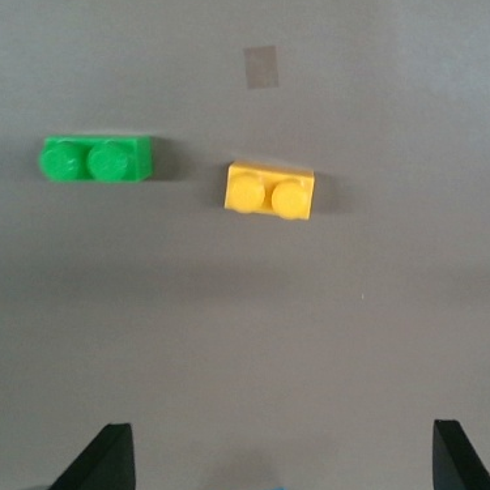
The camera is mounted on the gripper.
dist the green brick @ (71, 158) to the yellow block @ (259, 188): 5 inches.
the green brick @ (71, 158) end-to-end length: 3 inches.
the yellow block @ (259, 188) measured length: 2 inches.
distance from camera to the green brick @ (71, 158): 13 inches.
